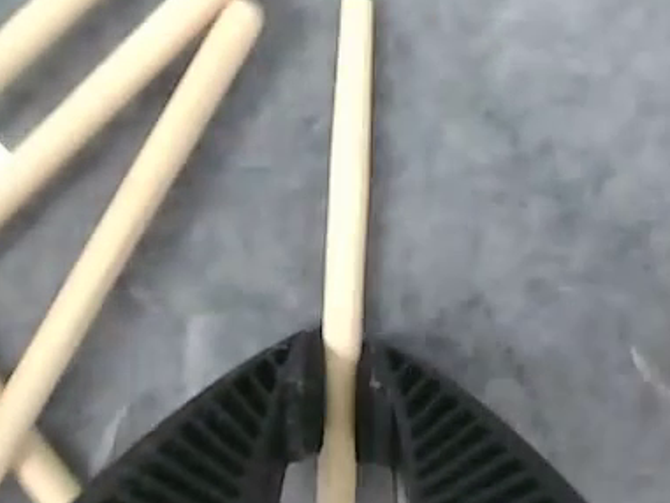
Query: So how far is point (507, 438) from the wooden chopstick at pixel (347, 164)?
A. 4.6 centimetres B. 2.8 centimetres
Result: A
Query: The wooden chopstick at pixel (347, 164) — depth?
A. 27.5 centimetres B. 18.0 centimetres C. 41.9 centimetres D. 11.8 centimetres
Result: D
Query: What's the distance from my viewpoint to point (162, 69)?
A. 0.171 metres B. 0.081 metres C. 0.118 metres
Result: C
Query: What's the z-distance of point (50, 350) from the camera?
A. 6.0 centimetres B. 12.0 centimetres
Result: B
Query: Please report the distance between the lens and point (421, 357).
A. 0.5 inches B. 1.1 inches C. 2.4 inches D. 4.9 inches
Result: D
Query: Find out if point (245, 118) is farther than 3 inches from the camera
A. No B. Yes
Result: B
